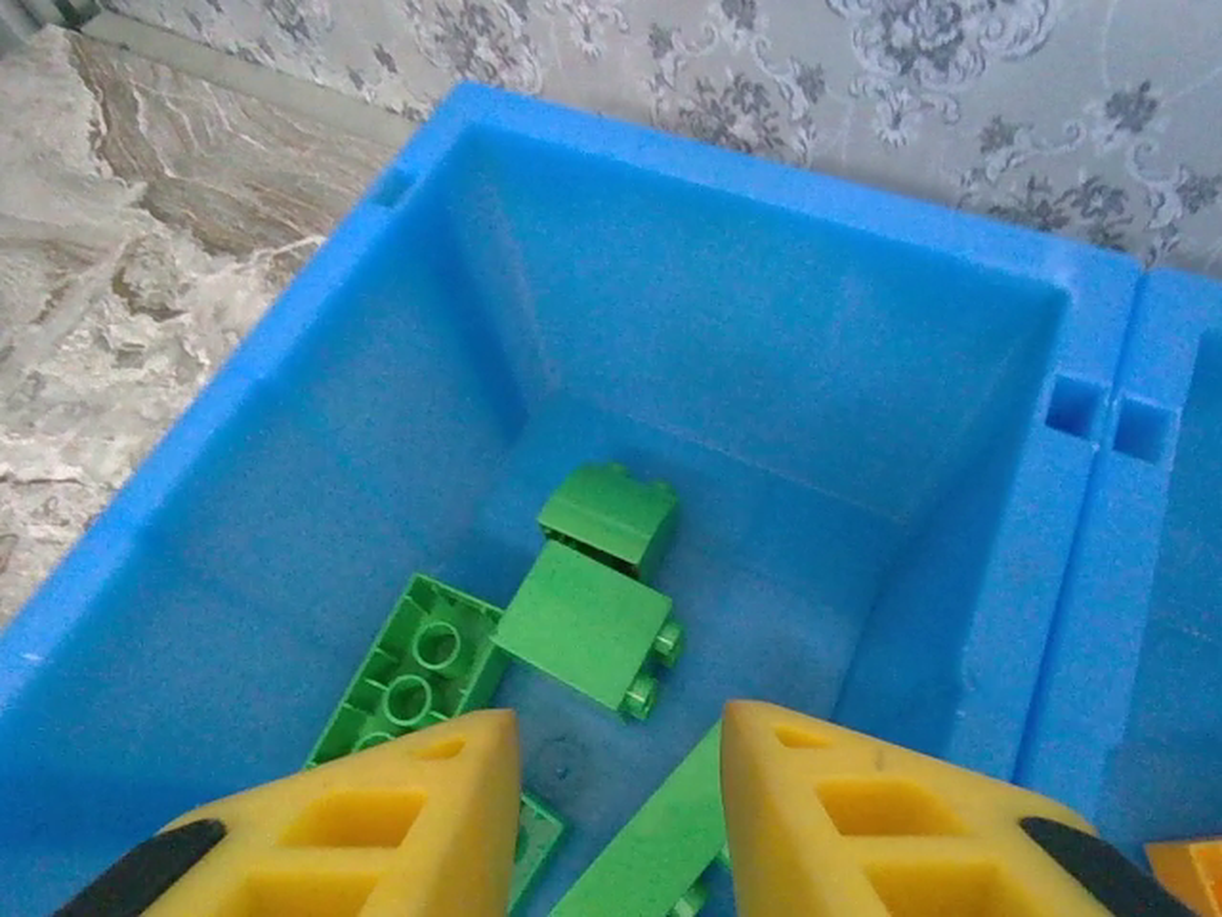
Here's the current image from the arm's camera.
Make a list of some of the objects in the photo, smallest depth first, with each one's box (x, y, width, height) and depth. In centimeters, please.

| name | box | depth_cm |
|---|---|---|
| blue plastic bin | [1018, 271, 204, 587] | 13.0 |
| green toy brick | [552, 722, 174, 195] | 16.5 |
| blue plastic bin | [0, 86, 1140, 829] | 18.7 |
| green toy brick | [493, 541, 189, 177] | 19.2 |
| green toy brick | [307, 575, 201, 191] | 20.6 |
| green toy brick | [538, 464, 140, 115] | 20.8 |

